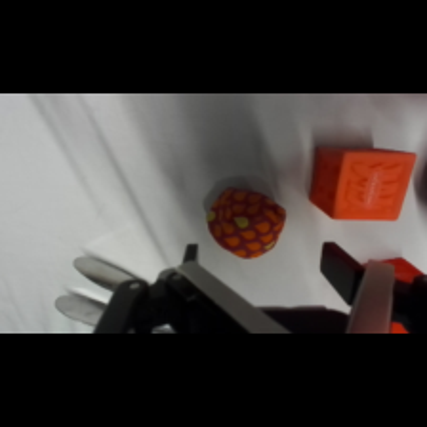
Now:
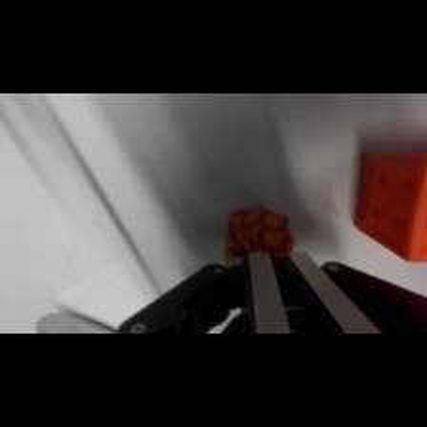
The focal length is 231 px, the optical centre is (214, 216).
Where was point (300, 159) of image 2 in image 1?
[270, 147]
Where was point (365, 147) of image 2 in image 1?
[317, 142]
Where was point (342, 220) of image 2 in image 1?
[299, 194]
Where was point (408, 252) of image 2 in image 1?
[333, 213]
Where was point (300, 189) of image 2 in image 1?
[270, 170]
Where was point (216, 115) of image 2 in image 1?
[211, 112]
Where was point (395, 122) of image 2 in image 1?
[338, 124]
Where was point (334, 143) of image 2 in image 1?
[295, 137]
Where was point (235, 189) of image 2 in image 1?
[223, 168]
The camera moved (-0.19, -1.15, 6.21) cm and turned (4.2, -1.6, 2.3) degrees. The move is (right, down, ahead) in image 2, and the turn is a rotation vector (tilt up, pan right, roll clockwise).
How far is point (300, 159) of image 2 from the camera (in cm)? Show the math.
Match in image 1: (270, 147)
Lens distortion: small
With the camera's turn undone = (270, 147) rotated by (-4.2, 1.6, -2.3) degrees = (273, 162)
Shift in x = 273 - 300 = -27 px
Pixels from centre = 273 - 214 = 59 px
Depth = (focal length * move right - pixels from centre * move ahead) / shift = (231 * (-0.19) - 59 * 6.21) / (-27) = (-43.89 - 366.39) / (-27) = -410.28 / (-27) = 15.2 cm
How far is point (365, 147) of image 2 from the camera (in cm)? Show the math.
Match in image 1: (317, 142)
Lens distortion: small
With the camera's turn undone = (317, 142) rotated by (-4.2, 1.6, -2.3) degrees = (320, 155)
Shift in x = 320 - 365 = -45 px
Pixels from centre = 320 - 214 = 106 px
Depth = (focal length * move right - pixels from centre * move ahead) / shift = (231 * (-0.19) - 106 * 6.21) / (-45) = (-43.89 - 658.26) / (-45) = -702.15 / (-45) = 15.6 cm
